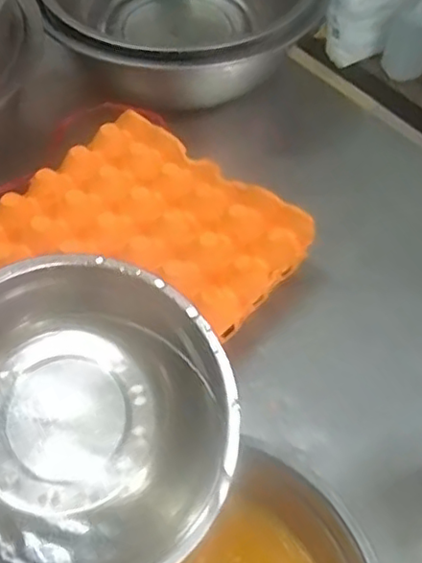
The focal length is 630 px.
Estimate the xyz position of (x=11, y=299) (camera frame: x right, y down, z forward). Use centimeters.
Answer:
(-14.9, 1.4, 46.4)

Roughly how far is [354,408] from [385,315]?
0.392 ft

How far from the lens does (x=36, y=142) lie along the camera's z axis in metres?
0.821

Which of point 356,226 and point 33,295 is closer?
point 33,295

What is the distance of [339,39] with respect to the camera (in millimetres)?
2096

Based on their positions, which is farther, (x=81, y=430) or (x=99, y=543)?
(x=81, y=430)

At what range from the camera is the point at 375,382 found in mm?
679

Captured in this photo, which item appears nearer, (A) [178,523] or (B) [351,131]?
(A) [178,523]

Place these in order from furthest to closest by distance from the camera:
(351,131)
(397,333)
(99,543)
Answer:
(351,131)
(397,333)
(99,543)

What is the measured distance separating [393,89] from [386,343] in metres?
1.766

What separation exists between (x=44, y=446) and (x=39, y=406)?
0.100 ft

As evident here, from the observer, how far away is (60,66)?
39.24 inches

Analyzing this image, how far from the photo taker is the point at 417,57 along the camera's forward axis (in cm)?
212.3

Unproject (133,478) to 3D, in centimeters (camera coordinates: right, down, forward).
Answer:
(-5.7, 14.5, 47.0)

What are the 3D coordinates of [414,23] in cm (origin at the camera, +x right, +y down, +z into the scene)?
(65.6, -83.3, 203.1)

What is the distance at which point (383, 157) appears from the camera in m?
0.872

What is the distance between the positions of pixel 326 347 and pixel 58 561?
0.381 metres

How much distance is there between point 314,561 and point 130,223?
376 millimetres

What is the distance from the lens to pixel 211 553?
550 mm

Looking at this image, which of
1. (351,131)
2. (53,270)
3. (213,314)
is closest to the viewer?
(53,270)

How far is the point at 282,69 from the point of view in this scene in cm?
95.4

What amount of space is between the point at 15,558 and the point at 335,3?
2004 mm

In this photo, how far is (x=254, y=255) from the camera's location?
2.189ft
